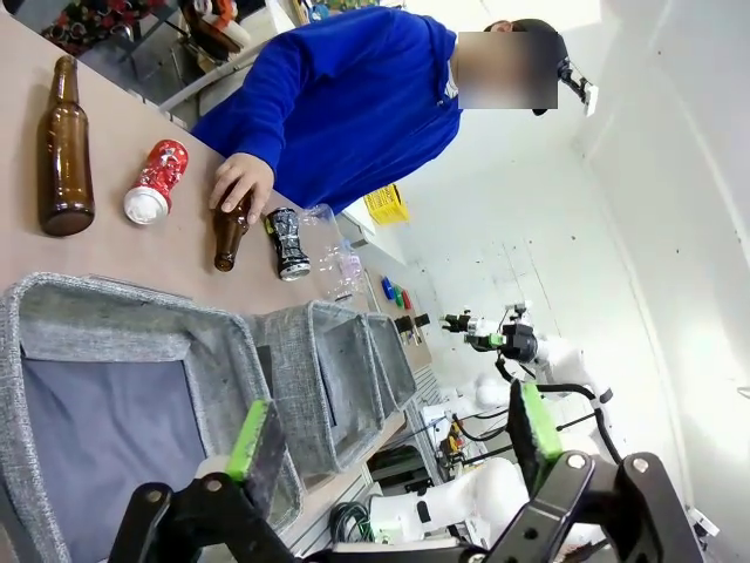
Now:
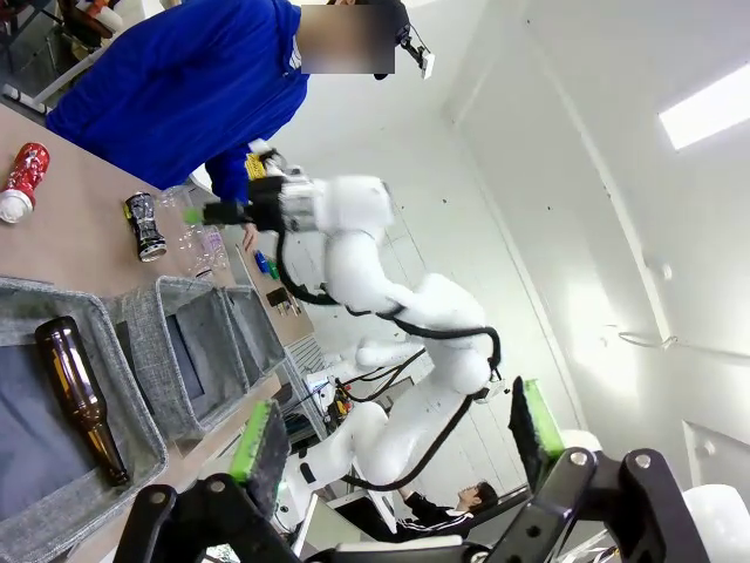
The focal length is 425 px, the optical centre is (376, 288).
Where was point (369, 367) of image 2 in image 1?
[489, 406]
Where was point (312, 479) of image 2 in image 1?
[427, 518]
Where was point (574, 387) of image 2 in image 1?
[685, 441]
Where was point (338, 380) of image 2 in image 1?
[455, 416]
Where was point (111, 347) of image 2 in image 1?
[252, 374]
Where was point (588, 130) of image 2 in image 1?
[721, 170]
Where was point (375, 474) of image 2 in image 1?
[496, 522]
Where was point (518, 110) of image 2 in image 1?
[650, 147]
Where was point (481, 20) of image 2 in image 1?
[610, 51]
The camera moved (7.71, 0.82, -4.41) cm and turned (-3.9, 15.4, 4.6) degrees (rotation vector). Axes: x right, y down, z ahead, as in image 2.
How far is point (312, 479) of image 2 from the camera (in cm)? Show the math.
Match in image 1: (427, 518)
Lens distortion: too large to triangulate
Estimated depth ≈ 101.3 cm
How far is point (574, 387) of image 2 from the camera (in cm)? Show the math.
Match in image 1: (685, 441)
Lens distortion: too large to triangulate
Estimated depth ≈ 359.1 cm
